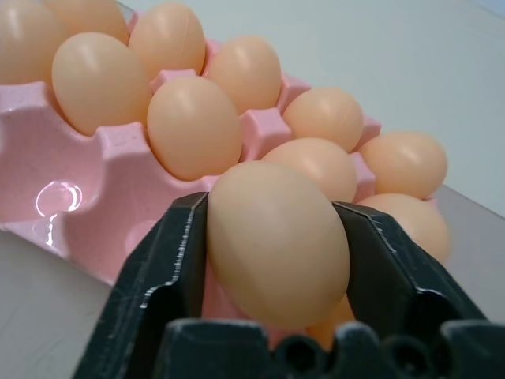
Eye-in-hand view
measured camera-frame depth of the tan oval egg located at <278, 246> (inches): 2.9
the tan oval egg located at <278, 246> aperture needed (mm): 36
